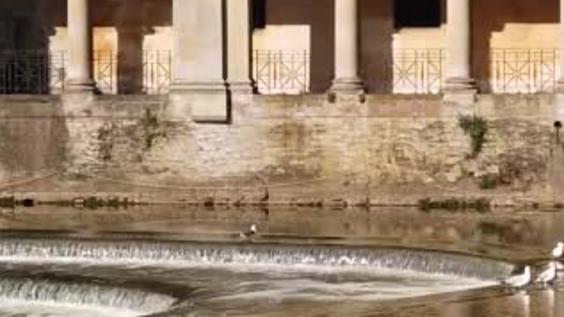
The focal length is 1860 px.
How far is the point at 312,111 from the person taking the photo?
3838cm

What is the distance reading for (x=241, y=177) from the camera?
127 ft

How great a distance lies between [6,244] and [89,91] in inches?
344

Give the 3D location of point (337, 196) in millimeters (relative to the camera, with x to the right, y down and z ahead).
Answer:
(1126, 781, 38042)

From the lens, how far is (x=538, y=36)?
4176 centimetres

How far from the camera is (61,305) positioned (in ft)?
86.2

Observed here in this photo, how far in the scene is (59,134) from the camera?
1546 inches

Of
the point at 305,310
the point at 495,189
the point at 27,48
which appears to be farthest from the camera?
the point at 27,48

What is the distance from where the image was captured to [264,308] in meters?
23.9

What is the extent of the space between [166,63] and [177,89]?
409 cm

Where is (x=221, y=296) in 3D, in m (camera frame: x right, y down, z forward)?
(-0.82, 1.88, 25.43)

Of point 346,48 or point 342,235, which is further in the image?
point 346,48

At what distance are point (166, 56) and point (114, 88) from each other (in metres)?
1.41

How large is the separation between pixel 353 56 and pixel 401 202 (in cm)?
334

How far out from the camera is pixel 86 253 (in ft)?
100

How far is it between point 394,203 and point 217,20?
552 centimetres

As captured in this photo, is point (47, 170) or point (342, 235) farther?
point (47, 170)

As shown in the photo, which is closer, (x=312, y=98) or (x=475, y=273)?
(x=475, y=273)

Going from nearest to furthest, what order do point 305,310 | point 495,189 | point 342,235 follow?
point 305,310
point 342,235
point 495,189

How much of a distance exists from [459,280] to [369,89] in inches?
621

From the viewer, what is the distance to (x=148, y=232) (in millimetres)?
32550

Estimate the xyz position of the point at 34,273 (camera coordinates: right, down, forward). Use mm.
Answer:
(-3772, 1751, 28559)

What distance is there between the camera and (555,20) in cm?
4166
